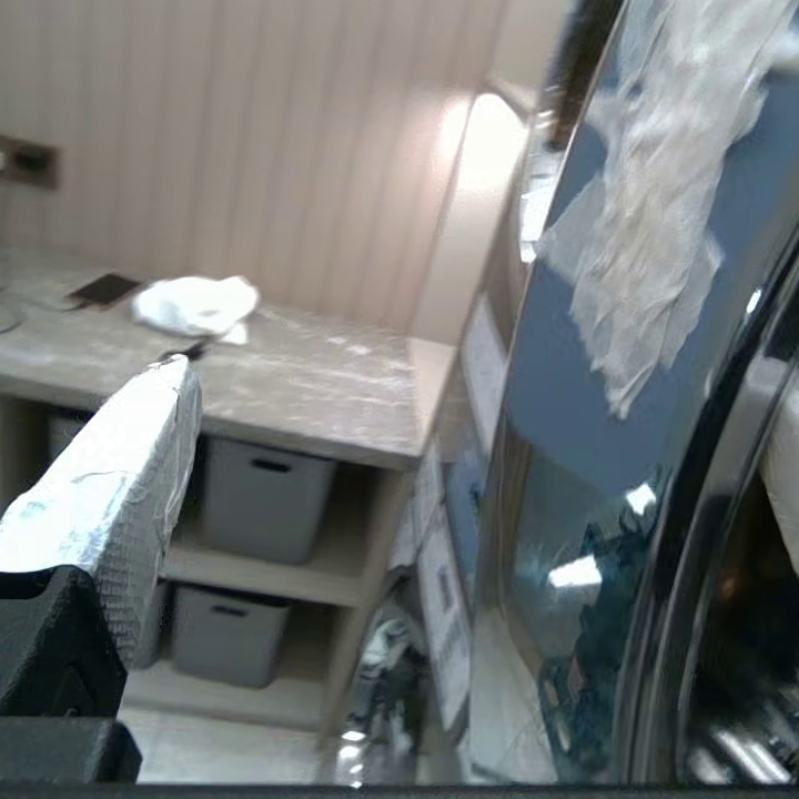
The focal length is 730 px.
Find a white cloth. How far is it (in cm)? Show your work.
Position in the image: (188, 306)
Edges: (138, 295), (251, 312)
Apparent size = √((251 − 138)² + (312 − 295)²) = 114 px
Actual size ≈ 21.8 cm
Distance from the camera = focal length × actual size / apparent size = 730 × 21.8 / 114 = 139.6 cm
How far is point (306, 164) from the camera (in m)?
1.503
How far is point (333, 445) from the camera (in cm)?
126.6
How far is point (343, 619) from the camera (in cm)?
169.3
